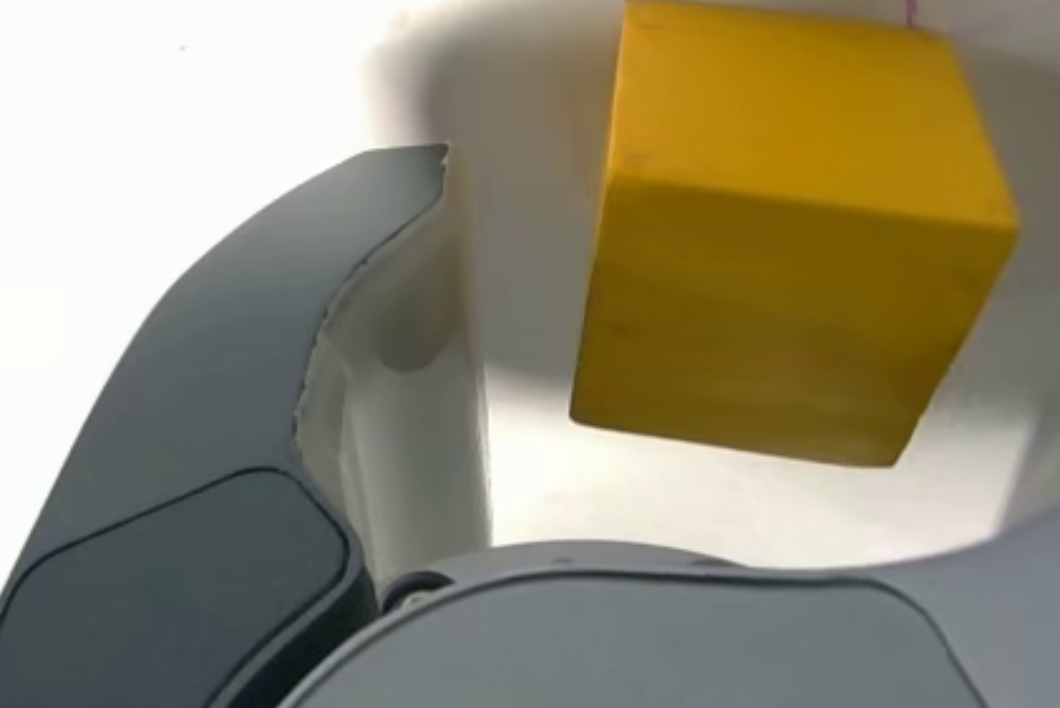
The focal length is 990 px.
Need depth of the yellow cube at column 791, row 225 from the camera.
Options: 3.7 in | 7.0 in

3.7 in

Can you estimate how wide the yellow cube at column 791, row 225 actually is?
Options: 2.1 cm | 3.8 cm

3.8 cm

